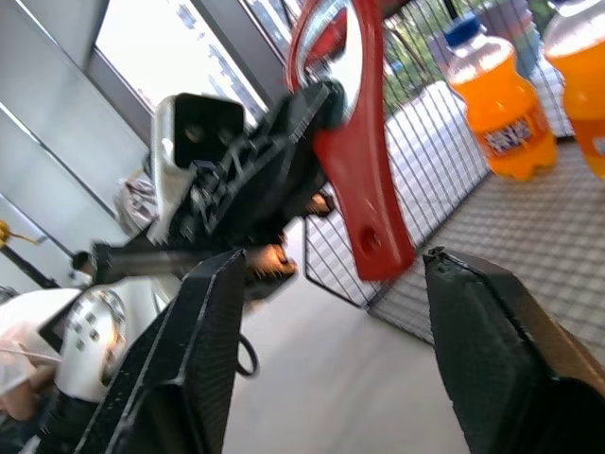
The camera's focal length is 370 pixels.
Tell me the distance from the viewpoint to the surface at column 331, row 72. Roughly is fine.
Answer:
That's 4 in.
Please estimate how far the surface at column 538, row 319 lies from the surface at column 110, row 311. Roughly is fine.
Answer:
Looks like 10 in.
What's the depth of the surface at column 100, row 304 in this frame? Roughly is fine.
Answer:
10 in or so.
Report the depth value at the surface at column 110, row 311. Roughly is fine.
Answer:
Its depth is about 9 in.
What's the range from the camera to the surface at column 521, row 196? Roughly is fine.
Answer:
Looks like 13 in.
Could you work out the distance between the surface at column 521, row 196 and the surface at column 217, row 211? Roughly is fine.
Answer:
Estimated: 12 in.
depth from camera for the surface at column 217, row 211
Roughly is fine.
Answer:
About 5 in.
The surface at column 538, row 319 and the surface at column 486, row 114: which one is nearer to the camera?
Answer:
Looks like the surface at column 538, row 319.
